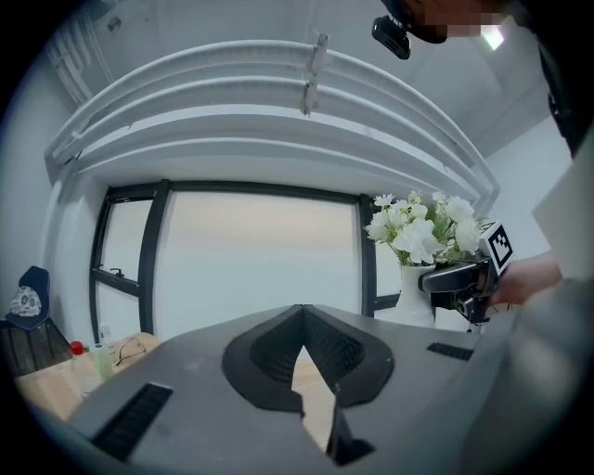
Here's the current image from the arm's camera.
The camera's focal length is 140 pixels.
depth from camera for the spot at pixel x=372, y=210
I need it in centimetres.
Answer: I'd say 108.6 cm.
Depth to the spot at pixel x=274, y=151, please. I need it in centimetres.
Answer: 73.7 cm or so.
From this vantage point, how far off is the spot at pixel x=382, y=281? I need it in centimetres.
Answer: Approximately 100.6 cm.
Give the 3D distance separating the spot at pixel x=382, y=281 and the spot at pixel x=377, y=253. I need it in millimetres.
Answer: Straight line: 232 mm.
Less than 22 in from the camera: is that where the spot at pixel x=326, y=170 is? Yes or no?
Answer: no
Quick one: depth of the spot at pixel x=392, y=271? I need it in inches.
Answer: The camera is 41.1 in from the spot at pixel x=392, y=271.
